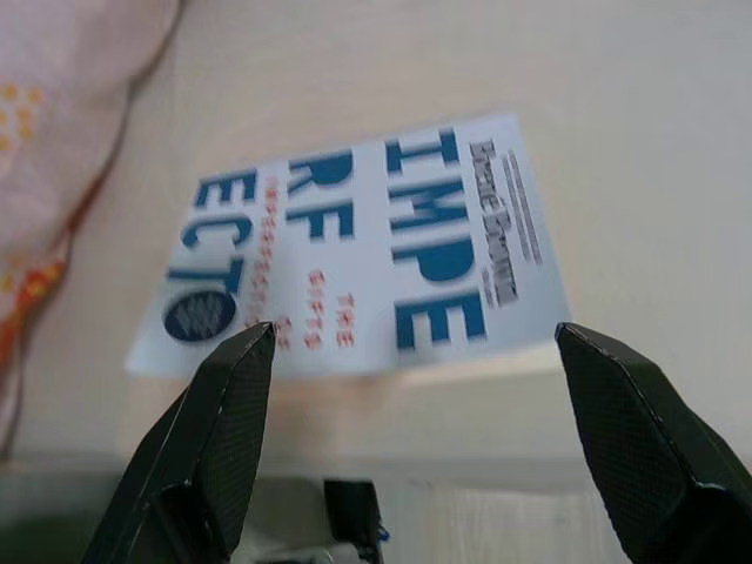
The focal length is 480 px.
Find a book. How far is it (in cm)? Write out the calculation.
Position in the image: (393, 252)
Endpoints: (154, 297), (544, 225)
Apparent size = sqrt((544 - 154)^2 + (297 - 225)^2) = 397 px
True size: about 22.0 cm
Depth = focal length * true size / apparent size = 480 * 22.0 / 397 = 26.6 cm
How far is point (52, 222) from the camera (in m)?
0.29
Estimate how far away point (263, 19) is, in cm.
32.3
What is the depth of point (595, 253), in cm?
25.4
